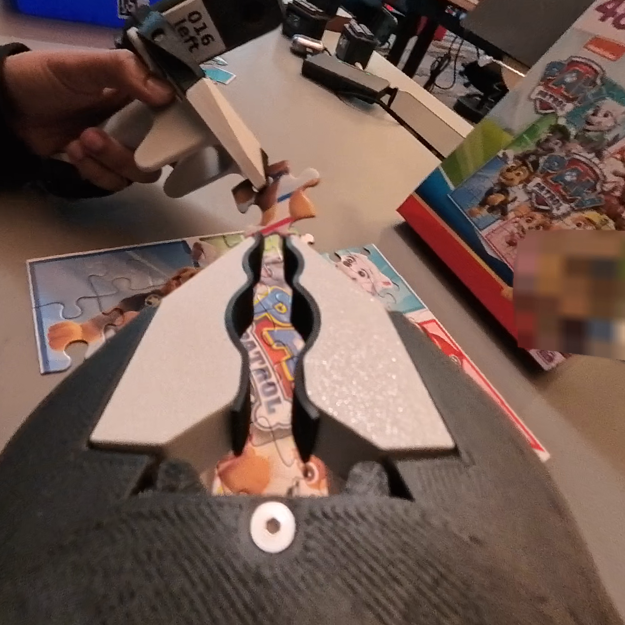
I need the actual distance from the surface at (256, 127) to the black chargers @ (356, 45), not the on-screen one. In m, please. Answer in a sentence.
The segment joining the surface at (256, 127) and the black chargers @ (356, 45) has a length of 0.354 m.

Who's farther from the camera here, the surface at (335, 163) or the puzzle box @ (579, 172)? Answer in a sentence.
Of the surface at (335, 163) and the puzzle box @ (579, 172), the more distant from the viewpoint is the surface at (335, 163).

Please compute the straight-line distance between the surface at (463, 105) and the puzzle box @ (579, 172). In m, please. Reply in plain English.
Straight-line distance, the surface at (463, 105) to the puzzle box @ (579, 172): 2.795 m.

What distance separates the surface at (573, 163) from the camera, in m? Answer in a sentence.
Along the camera's viewing axis, the surface at (573, 163) is 0.275 m out.

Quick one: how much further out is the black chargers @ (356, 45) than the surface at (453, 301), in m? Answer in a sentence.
From the camera, the black chargers @ (356, 45) are more distant than the surface at (453, 301) by 0.276 m.

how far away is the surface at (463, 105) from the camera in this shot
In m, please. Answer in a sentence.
Looking through the camera, the surface at (463, 105) is about 2.562 m away.

